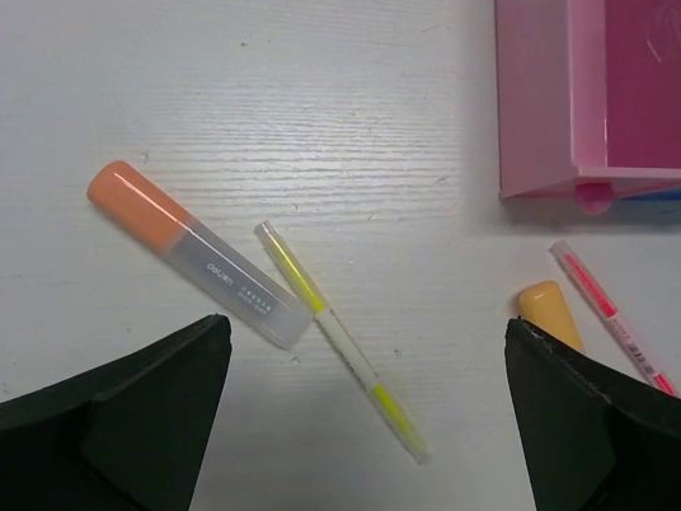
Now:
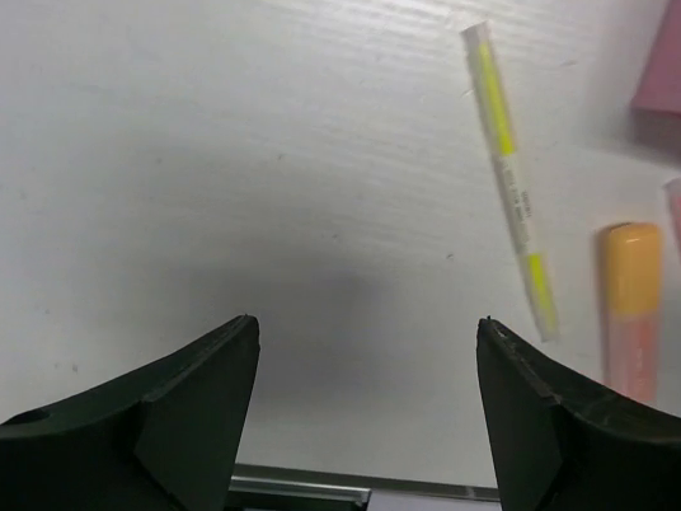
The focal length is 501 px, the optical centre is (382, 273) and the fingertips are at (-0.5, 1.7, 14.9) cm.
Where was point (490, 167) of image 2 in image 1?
[407, 269]
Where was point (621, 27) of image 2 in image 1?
[472, 146]
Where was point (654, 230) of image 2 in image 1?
[554, 284]
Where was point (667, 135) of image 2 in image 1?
[536, 213]
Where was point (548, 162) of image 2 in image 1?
[451, 254]
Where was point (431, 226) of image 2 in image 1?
[373, 330]
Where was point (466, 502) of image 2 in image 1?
out of view
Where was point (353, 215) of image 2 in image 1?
[306, 336]
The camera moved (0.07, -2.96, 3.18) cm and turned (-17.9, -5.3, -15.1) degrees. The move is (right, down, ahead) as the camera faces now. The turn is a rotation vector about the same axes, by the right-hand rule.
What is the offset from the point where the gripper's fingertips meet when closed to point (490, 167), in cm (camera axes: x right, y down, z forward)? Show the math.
Match in image 1: (407, 269)
Lens distortion: small
With the camera's turn undone = (407, 269) rotated by (17.9, 5.3, 15.1) degrees = (478, 121)
Parallax in y = 121 - 167 = -46 px
Pixels from centre = 121 - 273 = -152 px
Depth = (focal length * move down - pixels from centre * move ahead) / parallax = (501 * (-2.96) - (-152) * 3.18) / (-46) = (-1482.96 - (-483.36)) / (-46) = -999.6 / (-46) = 21.7 cm
Right of the camera = (x - centre x) * depth / focal length = (490 - 382) * 21.7 / 501 = 4.7 cm
Down from the camera = (y - centre y) * depth / focal length = (167 - 273) * 21.7 / 501 = -4.6 cm
From the fingertips = (right, down, depth) - fingertips = (4.7, -4.6, 21.7) - (-0.5, 1.7, 14.9) = (5.2, -6.3, 6.8) cm
Between the fingers? no
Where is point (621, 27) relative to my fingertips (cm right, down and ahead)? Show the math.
Match in image 1: (472, 146)
Lens distortion: small, but there's too little parallax to triangulate reliably
Estimated depth ≈ 20.7 cm
Right of the camera ≈ 10.0 cm
Down from the camera ≈ -10.3 cm
From the fingertips = (right, down, depth) - fingertips = (10.0, -10.3, 20.7) - (-0.5, 1.7, 14.9) = (10.5, -12.0, 5.8) cm
Between the fingers? no
